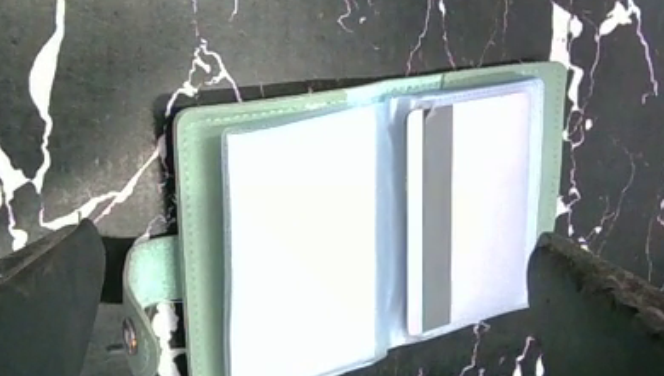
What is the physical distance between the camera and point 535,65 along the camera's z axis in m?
0.283

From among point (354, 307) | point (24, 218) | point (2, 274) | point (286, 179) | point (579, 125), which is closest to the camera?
point (2, 274)

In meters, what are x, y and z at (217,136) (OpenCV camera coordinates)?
(-0.034, -0.015, 0.217)

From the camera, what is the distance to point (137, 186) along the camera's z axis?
219mm

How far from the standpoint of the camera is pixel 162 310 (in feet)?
0.770

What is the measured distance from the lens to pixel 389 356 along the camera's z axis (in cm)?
28.9

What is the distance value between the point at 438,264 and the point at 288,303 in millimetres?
62

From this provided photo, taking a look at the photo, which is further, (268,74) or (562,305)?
(268,74)

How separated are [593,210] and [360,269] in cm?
13.0

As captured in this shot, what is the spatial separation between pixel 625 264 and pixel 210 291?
213 millimetres

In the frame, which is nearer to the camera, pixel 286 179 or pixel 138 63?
pixel 138 63

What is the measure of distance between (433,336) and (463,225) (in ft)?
0.156

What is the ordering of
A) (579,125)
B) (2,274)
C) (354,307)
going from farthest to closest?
(579,125)
(354,307)
(2,274)

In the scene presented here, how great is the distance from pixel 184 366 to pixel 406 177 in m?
0.098

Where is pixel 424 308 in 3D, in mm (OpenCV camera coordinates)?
(34, 45, 276)

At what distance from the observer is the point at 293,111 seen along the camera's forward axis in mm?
232

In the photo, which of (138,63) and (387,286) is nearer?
(138,63)

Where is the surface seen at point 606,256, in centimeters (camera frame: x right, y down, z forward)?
(12.7, 3.1, 34.3)

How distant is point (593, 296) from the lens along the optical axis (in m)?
0.116

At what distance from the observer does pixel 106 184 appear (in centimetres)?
21.4

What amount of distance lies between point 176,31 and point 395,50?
0.258 ft

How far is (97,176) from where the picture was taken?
213mm

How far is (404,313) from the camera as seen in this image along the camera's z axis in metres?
0.274
